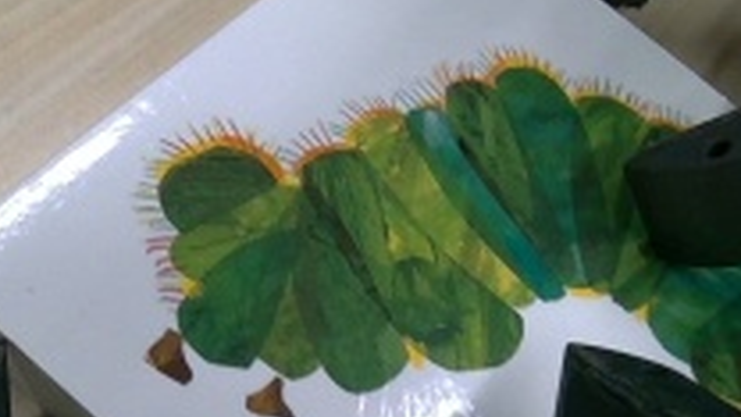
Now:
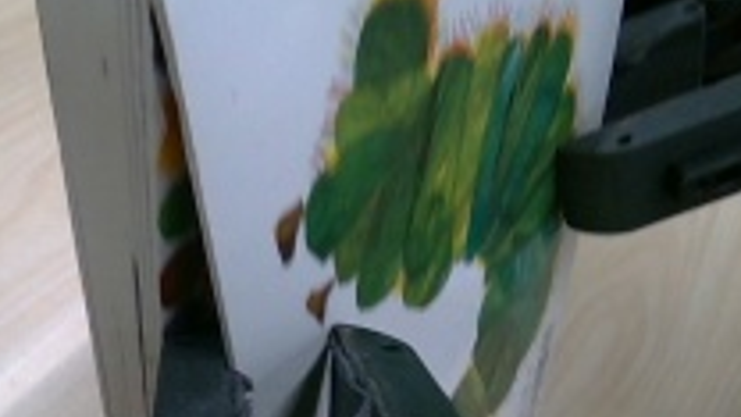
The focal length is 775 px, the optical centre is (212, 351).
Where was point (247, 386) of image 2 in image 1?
moved
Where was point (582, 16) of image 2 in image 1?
moved
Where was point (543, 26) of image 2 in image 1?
moved
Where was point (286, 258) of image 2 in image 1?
moved
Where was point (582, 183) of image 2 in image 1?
moved
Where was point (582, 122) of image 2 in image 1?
moved
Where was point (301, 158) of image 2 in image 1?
moved
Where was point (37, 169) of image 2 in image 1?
out of view
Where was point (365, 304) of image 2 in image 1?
moved
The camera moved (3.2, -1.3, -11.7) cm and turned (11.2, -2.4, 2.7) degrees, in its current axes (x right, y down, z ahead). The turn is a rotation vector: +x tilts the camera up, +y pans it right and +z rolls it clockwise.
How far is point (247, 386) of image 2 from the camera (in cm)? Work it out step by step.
Match in image 1: it moved, so can't triangulate
Depth ≈ 9.6 cm
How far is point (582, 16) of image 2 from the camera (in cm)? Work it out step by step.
Match in image 1: it moved, so can't triangulate
Depth ≈ 14.2 cm
